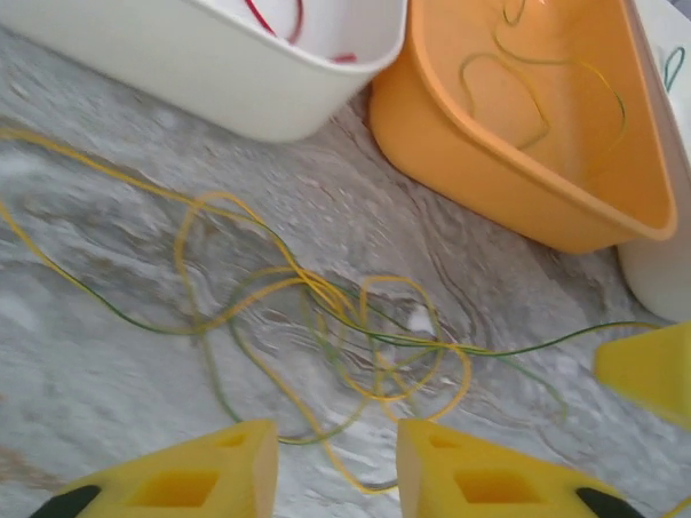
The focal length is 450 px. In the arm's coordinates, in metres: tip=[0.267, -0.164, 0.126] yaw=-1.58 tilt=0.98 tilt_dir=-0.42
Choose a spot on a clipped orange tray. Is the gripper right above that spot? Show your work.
Clipped orange tray: pixel (441, 130)
Going straight down, the gripper lands at: (195, 458)
Offset right in the image ≈ 0.096 m
Offset up in the image ≈ 0.163 m
Image right, in the arm's axes = (cos(yaw), sin(yaw)) = (cos(-1.58), sin(-1.58)) = (-0.009, -1.000)
Image up, in the arm's axes = (-sin(yaw), cos(yaw)) = (1.000, -0.009)
Move = offset right * image right + offset up * image up = 0.096 * (-0.009, -1.000) + 0.163 * (1.000, -0.009) = (0.162, -0.097) m
New position = tip + move = (0.267, -0.164) + (0.162, -0.097) = (0.429, -0.261) m
Distance to move = sqrt(0.162^2 + (-0.097)^2) = 0.189 m
Lined up (within 0.02 m)? 0.189 >= 0.02, so no
